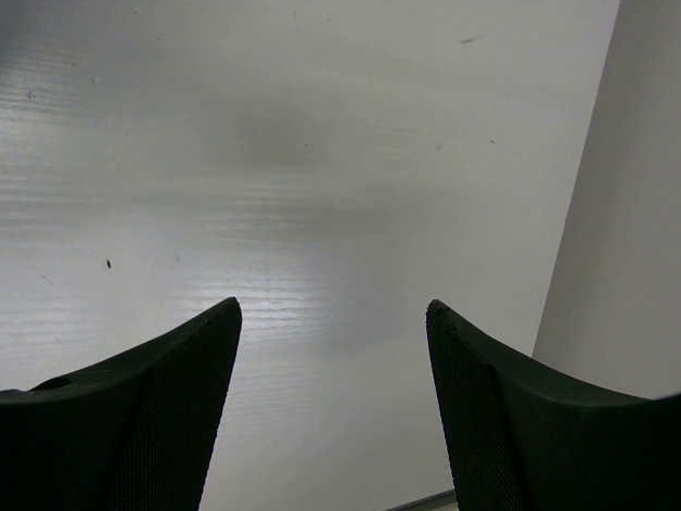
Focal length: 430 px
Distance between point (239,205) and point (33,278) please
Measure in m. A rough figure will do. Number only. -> 0.09
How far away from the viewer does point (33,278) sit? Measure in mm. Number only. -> 177
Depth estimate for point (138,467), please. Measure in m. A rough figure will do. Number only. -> 0.08
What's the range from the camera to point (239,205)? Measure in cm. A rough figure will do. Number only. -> 20
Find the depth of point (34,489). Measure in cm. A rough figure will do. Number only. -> 6
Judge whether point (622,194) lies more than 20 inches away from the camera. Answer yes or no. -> No
